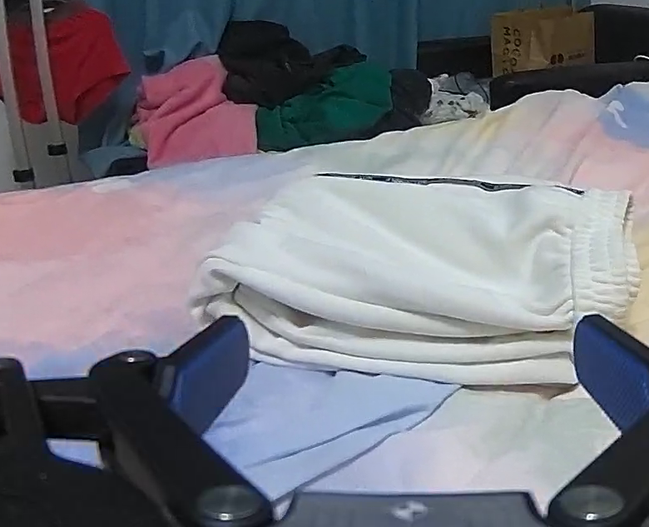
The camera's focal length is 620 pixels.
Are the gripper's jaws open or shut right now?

The gripper is open, with a wide gap between its two jaws.

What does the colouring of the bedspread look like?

It has soft, blended patches of pastel pink, blue and yellow.

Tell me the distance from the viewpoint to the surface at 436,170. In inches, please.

29.0

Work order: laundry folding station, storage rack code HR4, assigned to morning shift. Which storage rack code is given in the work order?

The storage rack code is HR4.

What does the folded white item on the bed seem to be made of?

Soft fabric

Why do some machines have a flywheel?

A flywheel stores rotational energy and helps keep the machine's speed steady.

